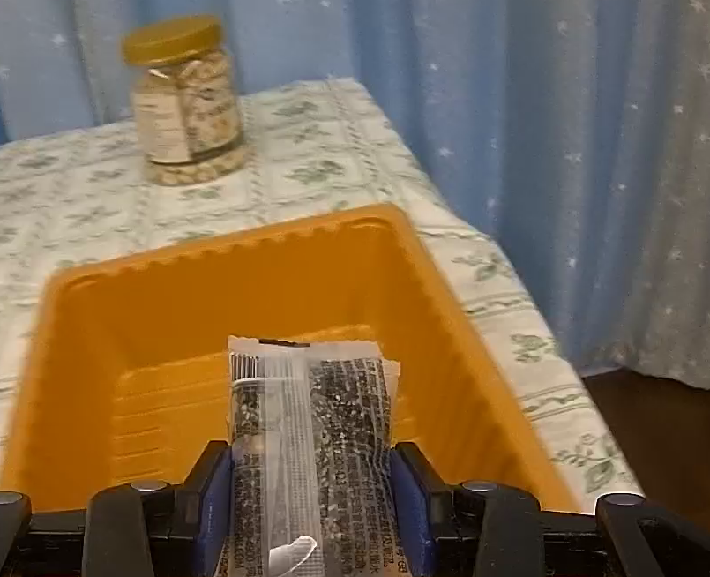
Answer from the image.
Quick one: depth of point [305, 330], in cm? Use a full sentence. Point [305, 330] lies at roughly 39.3 cm from the camera.
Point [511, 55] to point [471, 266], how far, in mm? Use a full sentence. The distance separating point [511, 55] and point [471, 266] is roughly 574 mm.
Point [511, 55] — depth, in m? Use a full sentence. From the viewpoint of this photo, point [511, 55] is 0.891 m away.
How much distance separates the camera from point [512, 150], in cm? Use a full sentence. In camera coordinates, point [512, 150] has a depth of 97.3 cm.
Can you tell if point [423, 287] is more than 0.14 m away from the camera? Yes
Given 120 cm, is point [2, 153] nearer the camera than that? Yes
